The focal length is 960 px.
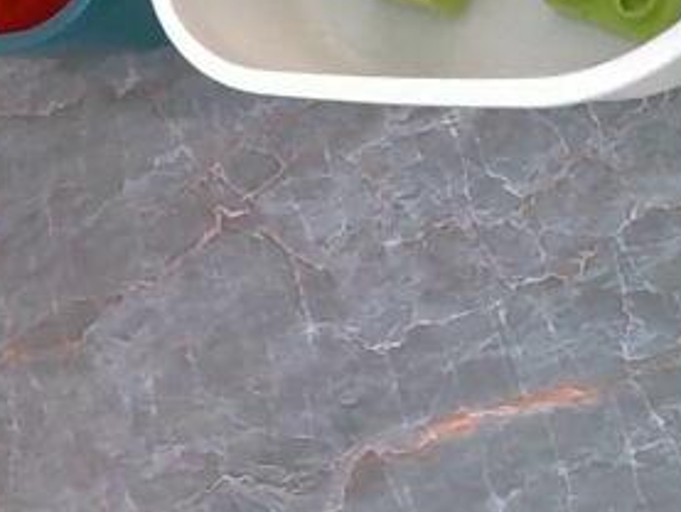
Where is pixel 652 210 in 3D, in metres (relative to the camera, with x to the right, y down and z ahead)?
(0.078, -0.011, 0.258)

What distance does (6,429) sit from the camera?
0.383 metres

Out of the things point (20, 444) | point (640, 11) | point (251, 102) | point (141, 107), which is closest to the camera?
point (640, 11)

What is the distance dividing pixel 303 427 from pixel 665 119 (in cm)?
13.8

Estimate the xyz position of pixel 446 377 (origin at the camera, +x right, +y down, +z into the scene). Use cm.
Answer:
(3.0, 3.6, 28.5)

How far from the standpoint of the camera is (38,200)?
1.238 ft

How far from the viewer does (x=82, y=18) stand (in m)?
0.277

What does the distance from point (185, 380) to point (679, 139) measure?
0.575 ft

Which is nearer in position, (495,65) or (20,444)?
(495,65)

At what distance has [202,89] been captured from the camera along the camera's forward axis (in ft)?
1.099

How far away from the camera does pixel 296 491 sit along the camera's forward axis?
0.309 meters

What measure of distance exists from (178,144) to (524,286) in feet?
0.445

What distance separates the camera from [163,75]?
0.345 metres

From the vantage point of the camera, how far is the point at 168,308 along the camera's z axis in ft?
1.113

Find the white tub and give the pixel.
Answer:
[500,65]

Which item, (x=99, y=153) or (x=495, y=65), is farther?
(x=99, y=153)

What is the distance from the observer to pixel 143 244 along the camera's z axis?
347 mm
